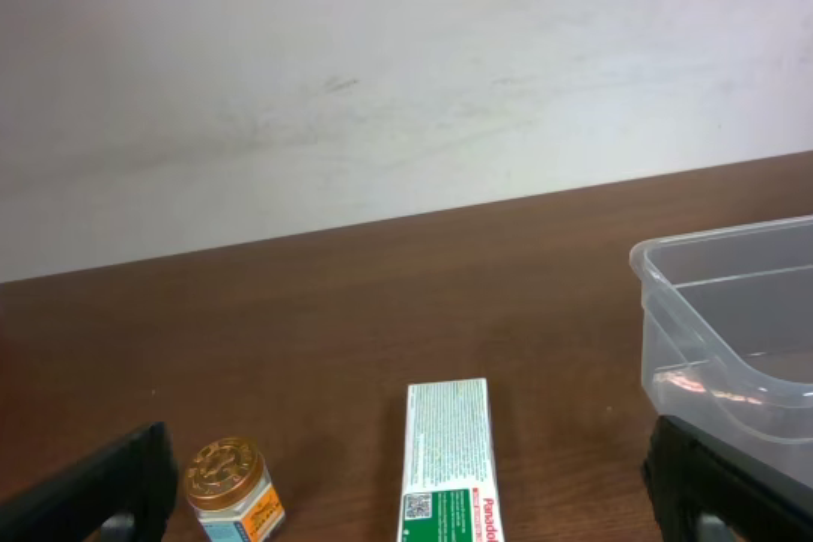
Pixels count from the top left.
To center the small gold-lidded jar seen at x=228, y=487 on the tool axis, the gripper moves 9.2 centimetres left and 12.8 centimetres down.
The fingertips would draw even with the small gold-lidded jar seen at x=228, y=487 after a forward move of 9.7 centimetres.
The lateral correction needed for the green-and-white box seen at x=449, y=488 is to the right.
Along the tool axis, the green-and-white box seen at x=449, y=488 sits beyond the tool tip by 10.3 centimetres.
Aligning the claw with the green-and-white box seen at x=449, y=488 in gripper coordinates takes 1.8 centimetres right and 13.5 centimetres down.
